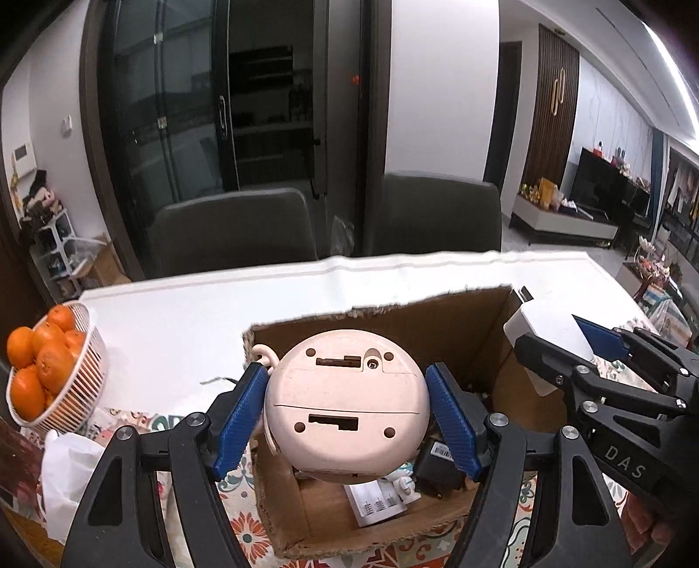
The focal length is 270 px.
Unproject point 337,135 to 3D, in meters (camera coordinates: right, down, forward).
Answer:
(-0.047, -0.839, 1.215)

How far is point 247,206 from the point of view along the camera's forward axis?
49.1 cm

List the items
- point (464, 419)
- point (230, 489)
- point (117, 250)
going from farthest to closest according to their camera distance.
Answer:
point (117, 250) → point (230, 489) → point (464, 419)

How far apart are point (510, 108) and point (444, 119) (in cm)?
183.1

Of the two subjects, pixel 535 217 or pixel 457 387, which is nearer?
pixel 457 387

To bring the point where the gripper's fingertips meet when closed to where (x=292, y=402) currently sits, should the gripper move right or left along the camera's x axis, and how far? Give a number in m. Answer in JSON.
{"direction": "left", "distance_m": 0.019}

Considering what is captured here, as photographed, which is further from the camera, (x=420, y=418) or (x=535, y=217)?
(x=535, y=217)

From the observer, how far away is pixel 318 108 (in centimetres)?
111.1

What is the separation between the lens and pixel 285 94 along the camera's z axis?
1.111 metres

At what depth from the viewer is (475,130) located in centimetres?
105.8

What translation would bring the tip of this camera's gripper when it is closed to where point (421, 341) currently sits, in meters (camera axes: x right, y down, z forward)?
(0.065, 0.003, 0.093)

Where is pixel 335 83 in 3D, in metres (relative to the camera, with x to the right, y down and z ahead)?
(-0.056, -1.060, 1.024)

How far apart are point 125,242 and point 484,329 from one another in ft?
5.721

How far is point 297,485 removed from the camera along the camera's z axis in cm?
19.0

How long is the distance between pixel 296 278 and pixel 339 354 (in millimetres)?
365

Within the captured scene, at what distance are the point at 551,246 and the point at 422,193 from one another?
230.8 centimetres

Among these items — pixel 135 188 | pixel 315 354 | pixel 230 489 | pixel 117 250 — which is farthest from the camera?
pixel 117 250

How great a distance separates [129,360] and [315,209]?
1365mm

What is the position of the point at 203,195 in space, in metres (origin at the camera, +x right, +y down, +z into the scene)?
(-0.747, -0.530, 1.193)

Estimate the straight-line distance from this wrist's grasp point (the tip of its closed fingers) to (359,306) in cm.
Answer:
27.9

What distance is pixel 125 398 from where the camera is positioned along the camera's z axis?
0.841ft

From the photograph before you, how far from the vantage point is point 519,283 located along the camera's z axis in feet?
1.501

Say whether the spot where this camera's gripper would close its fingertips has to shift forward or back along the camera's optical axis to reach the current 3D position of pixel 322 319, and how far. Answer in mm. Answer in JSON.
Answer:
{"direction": "forward", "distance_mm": 50}

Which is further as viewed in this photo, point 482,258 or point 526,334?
point 482,258

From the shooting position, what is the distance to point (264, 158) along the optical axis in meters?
1.351

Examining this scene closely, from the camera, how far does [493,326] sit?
240 millimetres

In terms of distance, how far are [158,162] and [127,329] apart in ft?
3.764
